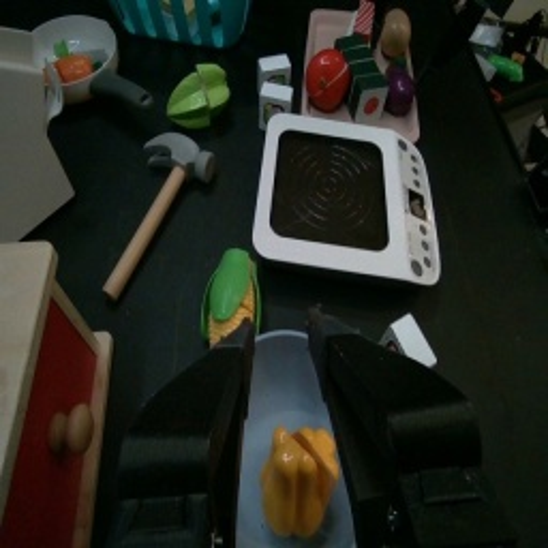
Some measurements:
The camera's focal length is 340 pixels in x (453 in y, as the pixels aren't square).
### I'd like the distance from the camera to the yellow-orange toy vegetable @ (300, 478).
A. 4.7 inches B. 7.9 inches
B. 7.9 inches

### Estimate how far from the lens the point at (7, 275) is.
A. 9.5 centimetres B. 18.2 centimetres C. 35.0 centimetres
B. 18.2 centimetres

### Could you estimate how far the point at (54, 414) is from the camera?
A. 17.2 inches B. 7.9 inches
B. 7.9 inches

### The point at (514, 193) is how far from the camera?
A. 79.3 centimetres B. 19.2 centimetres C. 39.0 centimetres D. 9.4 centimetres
C. 39.0 centimetres

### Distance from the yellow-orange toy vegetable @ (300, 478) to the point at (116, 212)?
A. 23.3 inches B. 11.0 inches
B. 11.0 inches

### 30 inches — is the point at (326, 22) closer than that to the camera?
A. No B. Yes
B. Yes

